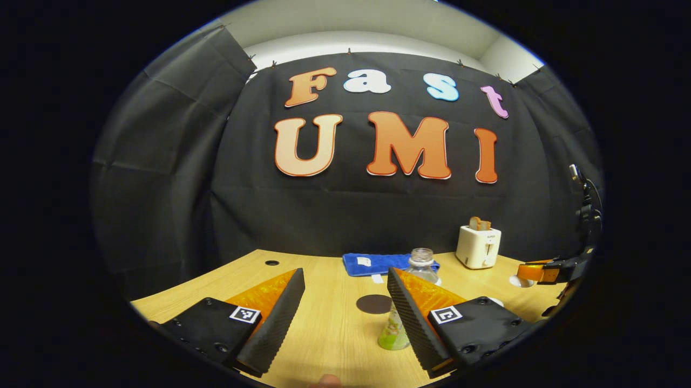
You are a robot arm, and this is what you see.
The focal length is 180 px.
Prompt: Find the depth of the surface at [400, 264]. [cm] No need to be exact.
Response: 52 centimeters

Prompt: Give me the depth of the towel @ [378, 263]. [cm] No need to be exact.
Response: 54 centimeters

Prompt: Does the toaster @ [478, 245] lie farther from the camera than the surface at [283, 176]? True or false?
Response: false

Prompt: Not the pixel distance, the real one: how far is the coaster @ [373, 304] from the towel @ [378, 263]? [cm] No need to be exact.
Response: 24 centimeters

Prompt: The coaster @ [373, 304] is how far from the camera? [cm] No need to be exact.
Response: 31 centimeters

Prompt: What distance separates the surface at [283, 176] from the toaster @ [478, 245]? [cm] No need to be exact.
Response: 77 centimeters

Prompt: The surface at [295, 100] — depth? [cm] No need to be exact.
Response: 69 centimeters

Prompt: i need the depth for the surface at [268, 221]
[cm] No need to be exact.
Response: 66 centimeters

